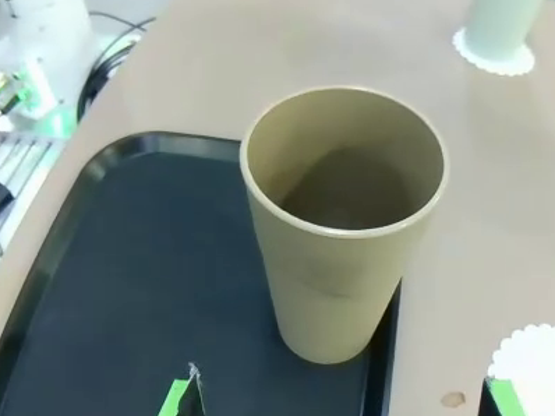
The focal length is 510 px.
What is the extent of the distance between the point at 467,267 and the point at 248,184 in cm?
22.4

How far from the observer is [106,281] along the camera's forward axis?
0.350 m

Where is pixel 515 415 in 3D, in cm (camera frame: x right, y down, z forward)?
(5.5, 4.8, 10.1)

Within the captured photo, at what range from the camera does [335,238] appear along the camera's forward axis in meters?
0.176

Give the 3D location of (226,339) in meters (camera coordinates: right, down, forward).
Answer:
(-0.034, 0.085, 0.320)

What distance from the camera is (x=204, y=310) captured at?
334 millimetres

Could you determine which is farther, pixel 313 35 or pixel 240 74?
pixel 313 35

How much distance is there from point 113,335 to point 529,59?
51.1 centimetres

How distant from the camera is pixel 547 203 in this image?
385 millimetres

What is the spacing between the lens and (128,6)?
2.266 m

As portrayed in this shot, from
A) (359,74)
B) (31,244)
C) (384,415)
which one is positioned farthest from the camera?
(359,74)

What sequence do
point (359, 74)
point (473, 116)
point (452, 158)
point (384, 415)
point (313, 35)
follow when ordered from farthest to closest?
point (313, 35) → point (359, 74) → point (473, 116) → point (452, 158) → point (384, 415)

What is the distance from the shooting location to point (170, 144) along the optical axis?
1.387 ft

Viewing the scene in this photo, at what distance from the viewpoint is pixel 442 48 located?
52.2 cm

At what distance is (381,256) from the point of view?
18.9cm

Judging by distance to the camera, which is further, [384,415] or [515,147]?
[515,147]

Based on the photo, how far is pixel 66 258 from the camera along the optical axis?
0.362m

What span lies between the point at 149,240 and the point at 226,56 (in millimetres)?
235

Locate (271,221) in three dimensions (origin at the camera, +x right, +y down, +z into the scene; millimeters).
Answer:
(-2, 5, 189)

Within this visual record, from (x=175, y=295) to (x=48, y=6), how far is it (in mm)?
448

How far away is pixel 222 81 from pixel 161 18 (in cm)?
15.6

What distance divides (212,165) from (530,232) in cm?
26.3
